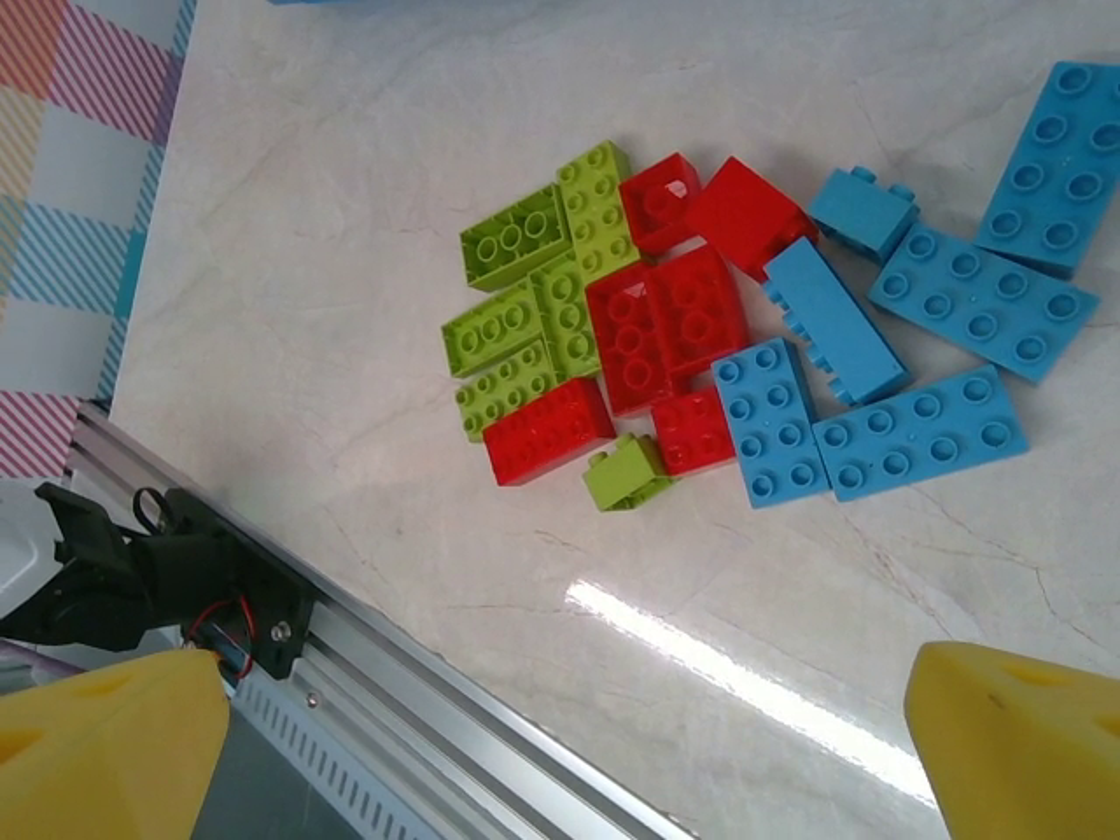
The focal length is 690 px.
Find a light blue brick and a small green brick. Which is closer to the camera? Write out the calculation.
Light blue brick: at (1008, 314), depth ≈ 22.9 cm
Small green brick: at (527, 235), depth ≈ 34.7 cm
Comparison: 22.9 < 34.7
Closer: light blue brick
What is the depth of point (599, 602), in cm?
33.3
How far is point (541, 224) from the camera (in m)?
0.352
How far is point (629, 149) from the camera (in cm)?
34.1
